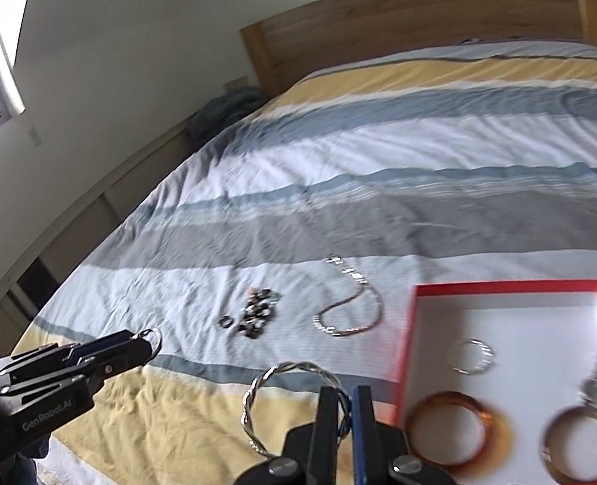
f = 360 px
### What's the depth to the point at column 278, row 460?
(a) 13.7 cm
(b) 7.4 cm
b

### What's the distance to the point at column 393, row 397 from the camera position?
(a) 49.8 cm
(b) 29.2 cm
b

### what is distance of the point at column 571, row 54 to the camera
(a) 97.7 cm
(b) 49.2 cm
a

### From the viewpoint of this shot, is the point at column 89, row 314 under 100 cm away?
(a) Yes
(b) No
a

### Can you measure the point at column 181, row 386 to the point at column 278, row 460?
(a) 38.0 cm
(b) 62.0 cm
a

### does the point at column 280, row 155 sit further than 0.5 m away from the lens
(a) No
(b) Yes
b

